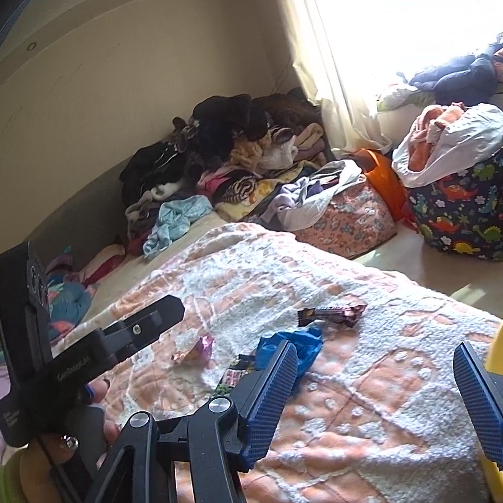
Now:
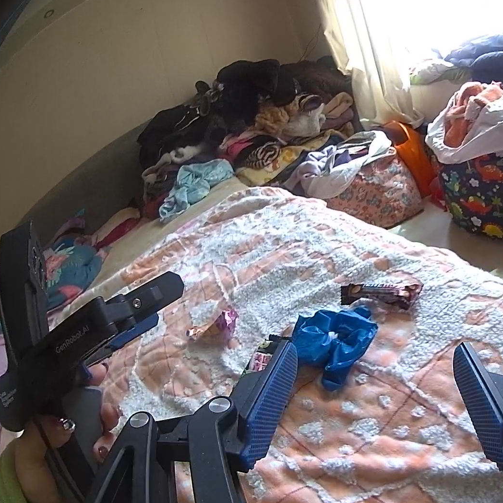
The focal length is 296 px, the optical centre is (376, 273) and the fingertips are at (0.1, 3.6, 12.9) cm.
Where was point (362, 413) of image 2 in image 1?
[311, 414]
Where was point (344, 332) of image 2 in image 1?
[297, 349]
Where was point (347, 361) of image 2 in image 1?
[299, 372]
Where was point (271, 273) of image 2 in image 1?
[242, 303]
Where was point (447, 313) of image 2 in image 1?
[386, 328]
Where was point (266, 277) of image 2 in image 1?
[238, 306]
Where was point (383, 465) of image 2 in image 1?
[326, 455]
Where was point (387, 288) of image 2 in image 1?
[334, 310]
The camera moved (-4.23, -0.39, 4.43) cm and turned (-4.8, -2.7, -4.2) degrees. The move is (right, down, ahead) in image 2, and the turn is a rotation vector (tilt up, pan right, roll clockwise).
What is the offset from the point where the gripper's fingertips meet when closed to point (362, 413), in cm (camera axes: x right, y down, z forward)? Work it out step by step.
Same point in image 1: (311, 414)
Lens distortion: too large to triangulate
Estimated depth ≈ 19.8 cm
Right of the camera ≈ -1.0 cm
Down from the camera ≈ 10.2 cm
Offset = (right, down, depth) - fingertips = (-1.0, 10.2, 19.8) - (0.1, 3.6, 12.9) = (-1.1, 6.6, 6.9) cm
Would the fingertips close on that exact spot? no
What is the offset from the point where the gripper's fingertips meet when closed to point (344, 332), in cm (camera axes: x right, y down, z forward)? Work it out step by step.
Same point in image 1: (297, 349)
Lens distortion: too large to triangulate
Estimated depth ≈ 24.1 cm
Right of the camera = (x - centre x) · depth / focal length = (344 - 376) · 24.1 / 296 = -2.6 cm
Down from the camera = (y - centre y) · depth / focal length = (332 - 273) · 24.1 / 296 = 4.8 cm
Offset = (right, down, depth) - fingertips = (-2.6, 4.8, 24.1) - (0.1, 3.6, 12.9) = (-2.7, 1.2, 11.2) cm
Would the fingertips close on that exact spot? no
